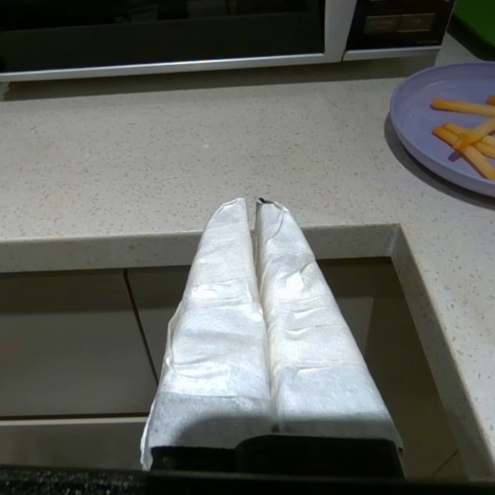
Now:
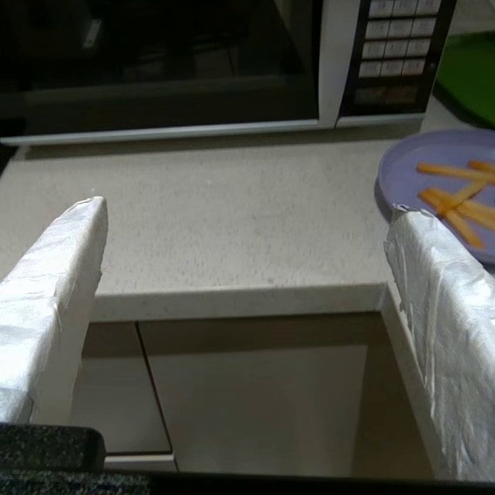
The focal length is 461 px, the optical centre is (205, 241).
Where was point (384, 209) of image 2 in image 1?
[397, 146]
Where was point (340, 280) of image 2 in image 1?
[349, 220]
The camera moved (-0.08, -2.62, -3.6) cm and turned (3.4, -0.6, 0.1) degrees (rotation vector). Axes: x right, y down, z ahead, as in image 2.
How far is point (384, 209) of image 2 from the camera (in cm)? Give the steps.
Same point in image 1: (397, 146)
Lens distortion: small
Corrected for the turn = (397, 146) rotated by (-3.4, 0.6, -0.1) degrees = (401, 174)
Parallax in y = 174 − 209 = -35 px
Pixels from centre = 174 − 241 = -67 px
Depth = (focal length × move down − pixels from centre × move ahead) / parallax = (461 × (-2.62) − (-67) × (-3.6)) / (-35) = (-1207.82 − 241.2) / (-35) = -1449.02 / (-35) = 41.4 cm
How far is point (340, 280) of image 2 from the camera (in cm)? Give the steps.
Same point in image 1: (349, 220)
Lens distortion: small
Corrected for the turn = (349, 220) rotated by (-3.4, 0.6, -0.1) degrees = (354, 247)
Parallax in y = 247 − 280 = -33 px
Pixels from centre = 247 − 241 = 6 px
Depth = (focal length × move down − pixels from centre × move ahead) / parallax = (461 × (-2.62) − 6 × (-3.6)) / (-33) = (-1207.82 − (-21.6)) / (-33) = -1186.22 / (-33) = 35.9 cm
